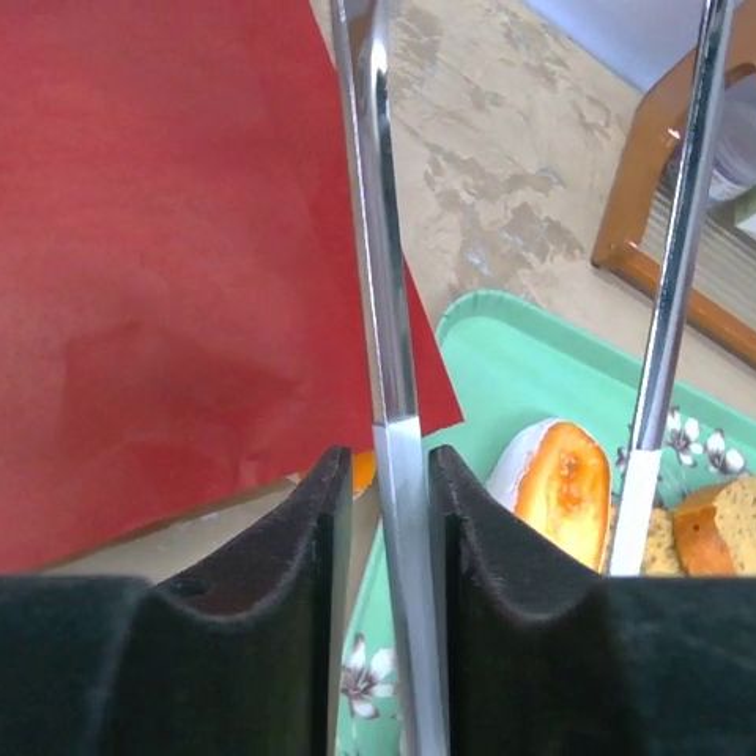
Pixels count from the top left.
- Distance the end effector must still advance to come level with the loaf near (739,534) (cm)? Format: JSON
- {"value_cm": 9.7}
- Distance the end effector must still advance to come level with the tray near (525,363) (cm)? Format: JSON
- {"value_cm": 19.4}
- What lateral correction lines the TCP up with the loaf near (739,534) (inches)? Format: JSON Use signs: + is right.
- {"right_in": 7.9}
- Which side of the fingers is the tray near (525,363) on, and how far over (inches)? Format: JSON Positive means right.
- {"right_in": 3.2}
